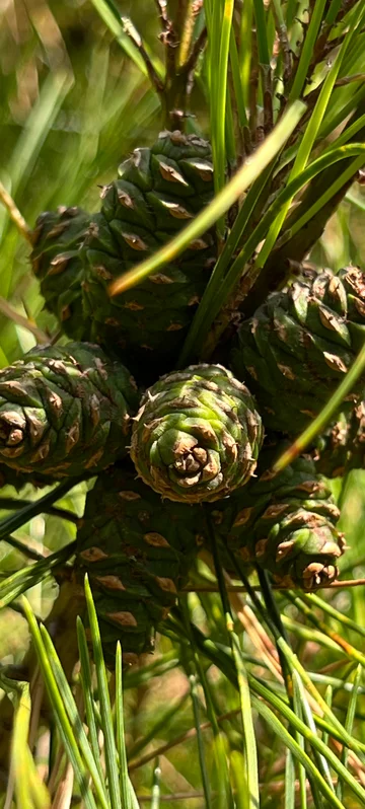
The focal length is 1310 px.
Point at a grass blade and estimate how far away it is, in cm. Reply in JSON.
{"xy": [217, 203], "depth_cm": 19.1}
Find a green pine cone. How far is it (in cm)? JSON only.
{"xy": [137, 237], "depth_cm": 26.0}
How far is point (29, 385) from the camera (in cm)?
24.6
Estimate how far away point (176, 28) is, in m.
0.275
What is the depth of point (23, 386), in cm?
24.5
